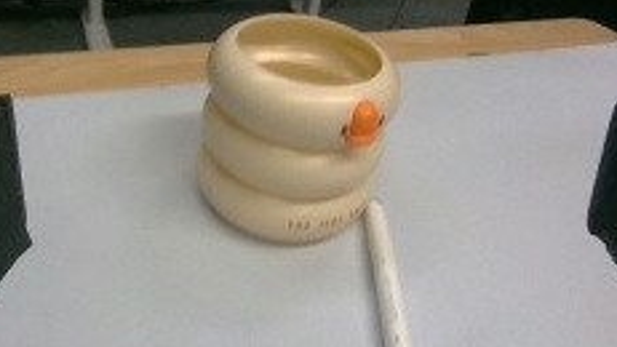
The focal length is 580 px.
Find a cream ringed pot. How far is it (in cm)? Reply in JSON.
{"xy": [319, 158], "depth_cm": 28.8}
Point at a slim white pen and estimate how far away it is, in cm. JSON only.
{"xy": [391, 305], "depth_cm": 28.5}
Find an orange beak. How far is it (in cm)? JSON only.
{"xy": [361, 129], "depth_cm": 27.6}
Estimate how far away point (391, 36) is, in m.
0.628
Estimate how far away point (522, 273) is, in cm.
32.5
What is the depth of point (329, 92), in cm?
27.4
